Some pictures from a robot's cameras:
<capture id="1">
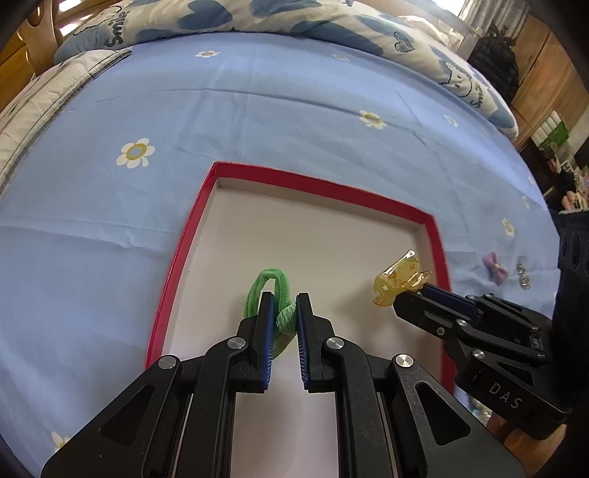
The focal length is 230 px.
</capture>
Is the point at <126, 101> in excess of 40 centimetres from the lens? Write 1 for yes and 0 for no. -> 0
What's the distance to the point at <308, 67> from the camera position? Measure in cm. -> Approx. 34.3 centimetres.
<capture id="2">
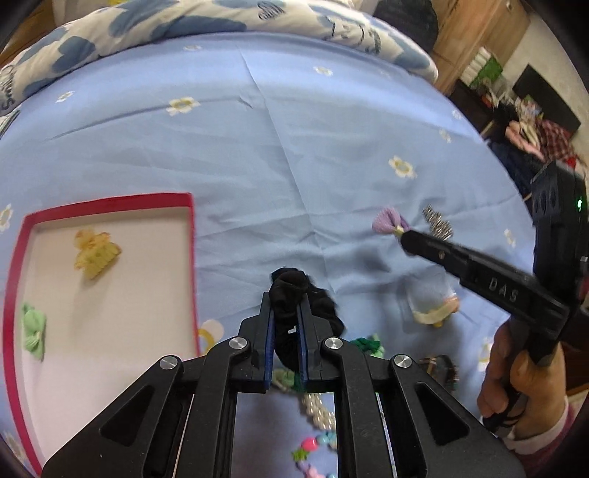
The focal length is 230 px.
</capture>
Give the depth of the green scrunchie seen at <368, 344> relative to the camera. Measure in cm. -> Approx. 15.3 centimetres.
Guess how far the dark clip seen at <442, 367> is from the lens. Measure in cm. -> Approx. 16.2 centimetres.
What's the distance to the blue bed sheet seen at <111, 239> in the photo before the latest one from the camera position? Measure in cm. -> Approx. 14.8 centimetres.
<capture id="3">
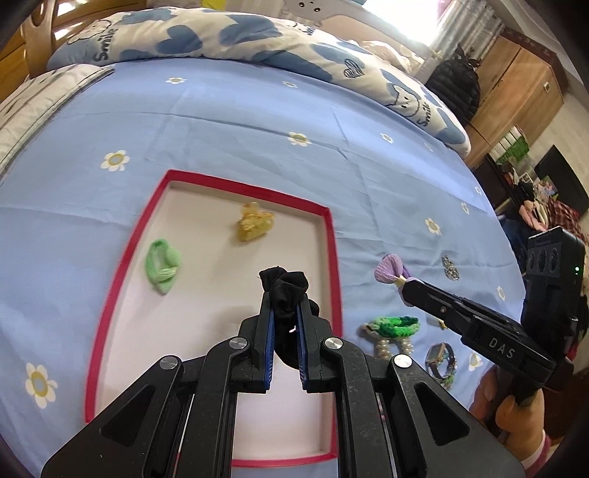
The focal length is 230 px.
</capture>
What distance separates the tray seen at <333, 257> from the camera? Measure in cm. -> Approx. 25.0 centimetres.
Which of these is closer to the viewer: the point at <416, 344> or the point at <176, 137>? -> The point at <416, 344>.
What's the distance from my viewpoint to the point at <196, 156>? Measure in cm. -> Approx. 29.6 centimetres.
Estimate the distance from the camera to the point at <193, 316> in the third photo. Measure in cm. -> Approx. 18.9 centimetres.
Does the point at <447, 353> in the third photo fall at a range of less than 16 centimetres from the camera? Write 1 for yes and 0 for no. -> 0
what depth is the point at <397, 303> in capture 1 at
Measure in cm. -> Approx. 12.9 centimetres.
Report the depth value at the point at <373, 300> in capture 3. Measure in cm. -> Approx. 26.4 centimetres.
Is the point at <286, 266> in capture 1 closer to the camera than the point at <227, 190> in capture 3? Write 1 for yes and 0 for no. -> 1
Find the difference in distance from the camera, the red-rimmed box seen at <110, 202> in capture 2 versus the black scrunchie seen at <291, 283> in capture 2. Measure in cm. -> Approx. 3.8 centimetres.
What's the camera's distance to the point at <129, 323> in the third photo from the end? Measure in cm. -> Approx. 12.5 centimetres.
